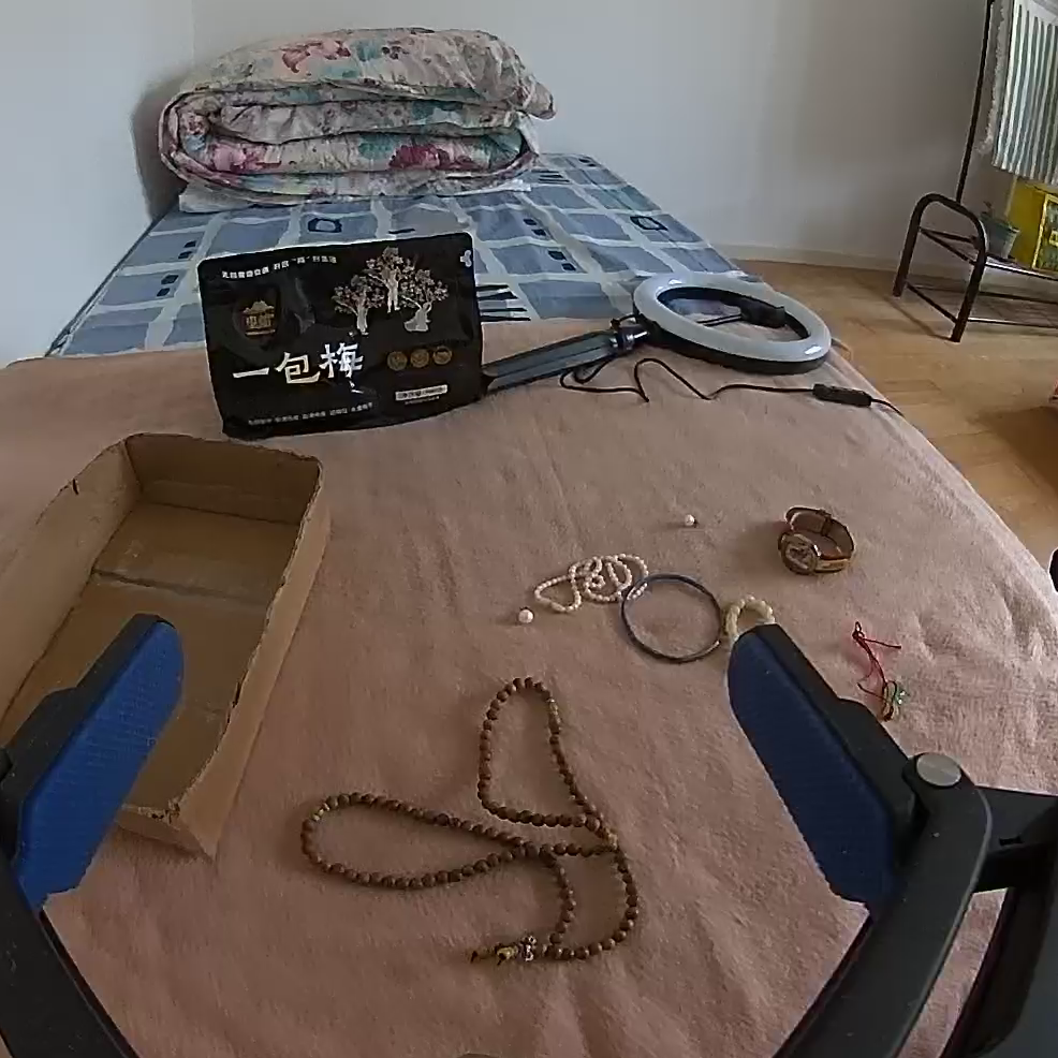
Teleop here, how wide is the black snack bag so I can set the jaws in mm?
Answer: 157
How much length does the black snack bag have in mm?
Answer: 236
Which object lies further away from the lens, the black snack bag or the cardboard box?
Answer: black snack bag
